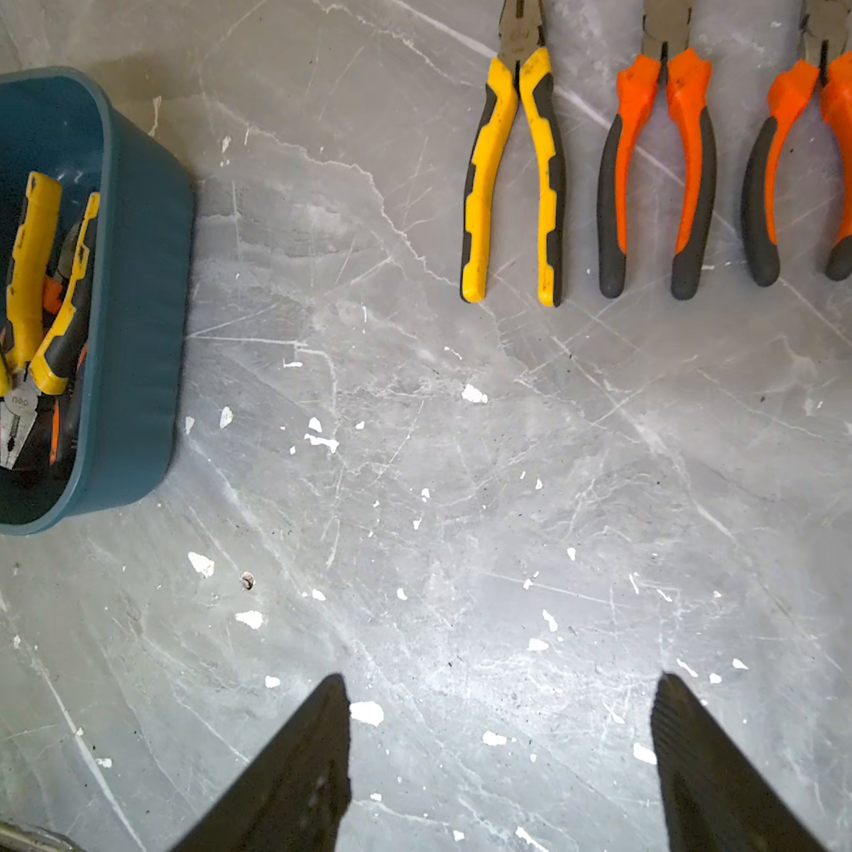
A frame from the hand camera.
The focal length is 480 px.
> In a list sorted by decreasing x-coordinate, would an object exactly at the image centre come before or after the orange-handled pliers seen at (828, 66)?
after
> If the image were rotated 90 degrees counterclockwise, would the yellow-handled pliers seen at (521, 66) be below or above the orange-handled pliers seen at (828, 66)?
below
